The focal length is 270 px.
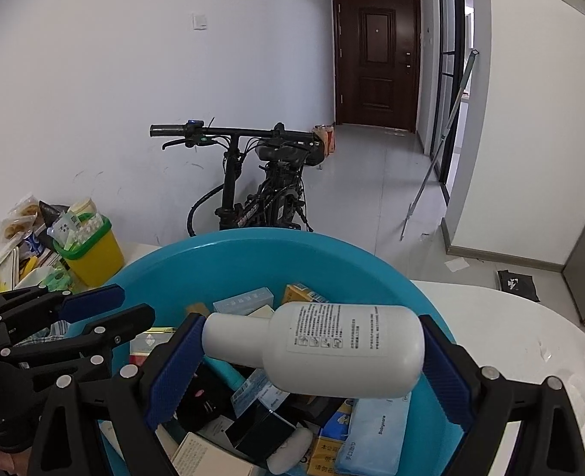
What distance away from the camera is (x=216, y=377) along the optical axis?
0.20 metres

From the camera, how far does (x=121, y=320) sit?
129mm

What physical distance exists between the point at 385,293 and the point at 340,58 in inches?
153.04

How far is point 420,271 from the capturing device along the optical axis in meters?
1.31

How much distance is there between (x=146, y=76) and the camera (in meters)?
0.70

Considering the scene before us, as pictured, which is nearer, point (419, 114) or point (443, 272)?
point (443, 272)

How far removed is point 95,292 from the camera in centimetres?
14.9

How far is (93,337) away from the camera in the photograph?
10.0 centimetres

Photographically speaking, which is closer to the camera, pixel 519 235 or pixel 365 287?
pixel 365 287

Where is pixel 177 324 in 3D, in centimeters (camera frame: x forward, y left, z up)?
(27.5, 13.5, -9.9)

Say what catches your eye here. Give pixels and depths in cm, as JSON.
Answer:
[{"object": "white bottle", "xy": [330, 351], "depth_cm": 8.6}, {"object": "basin", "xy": [158, 265], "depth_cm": 26.5}]

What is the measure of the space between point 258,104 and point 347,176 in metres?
1.10

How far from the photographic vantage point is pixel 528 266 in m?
1.20

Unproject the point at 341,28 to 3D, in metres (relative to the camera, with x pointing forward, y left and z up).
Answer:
(2.757, -0.621, 2.904)

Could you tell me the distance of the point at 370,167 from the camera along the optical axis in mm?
2442

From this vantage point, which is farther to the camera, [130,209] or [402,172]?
[402,172]

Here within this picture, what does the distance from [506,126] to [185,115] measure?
1.46 metres

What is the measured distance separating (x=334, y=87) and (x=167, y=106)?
3.15m
